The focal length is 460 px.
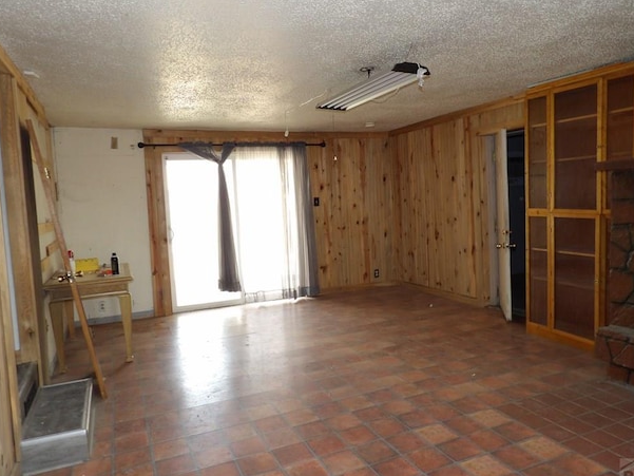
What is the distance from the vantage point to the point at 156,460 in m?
2.61

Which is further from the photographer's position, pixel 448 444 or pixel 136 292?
pixel 136 292

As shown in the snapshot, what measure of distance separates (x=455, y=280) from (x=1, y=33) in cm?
523

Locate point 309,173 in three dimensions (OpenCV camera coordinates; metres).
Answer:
(-0.11, -0.93, 6.59)

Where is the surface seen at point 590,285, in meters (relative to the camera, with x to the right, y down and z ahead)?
(2.37, 0.41, 3.93)

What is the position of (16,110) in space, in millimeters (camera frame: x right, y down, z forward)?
(-1988, -845, 3038)

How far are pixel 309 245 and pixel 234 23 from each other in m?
4.23

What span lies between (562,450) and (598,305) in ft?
5.89

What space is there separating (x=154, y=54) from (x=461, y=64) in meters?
2.22

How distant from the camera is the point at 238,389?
3.52 m

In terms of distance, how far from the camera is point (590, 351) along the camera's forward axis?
3913 millimetres

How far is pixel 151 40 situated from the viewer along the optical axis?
2674 millimetres

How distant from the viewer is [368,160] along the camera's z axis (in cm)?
699

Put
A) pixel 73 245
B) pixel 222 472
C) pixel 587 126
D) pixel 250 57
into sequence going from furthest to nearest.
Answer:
pixel 73 245 > pixel 587 126 > pixel 250 57 > pixel 222 472

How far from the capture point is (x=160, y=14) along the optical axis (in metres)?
2.30

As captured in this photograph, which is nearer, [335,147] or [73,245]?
[73,245]

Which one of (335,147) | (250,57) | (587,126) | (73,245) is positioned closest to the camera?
(250,57)

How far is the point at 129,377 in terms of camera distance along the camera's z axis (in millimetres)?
3846

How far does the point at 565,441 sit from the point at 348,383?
1501 millimetres

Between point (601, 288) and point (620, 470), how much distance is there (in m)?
1.88

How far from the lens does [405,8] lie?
233 centimetres

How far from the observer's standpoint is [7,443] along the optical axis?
7.70 feet

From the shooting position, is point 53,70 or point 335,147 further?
point 335,147
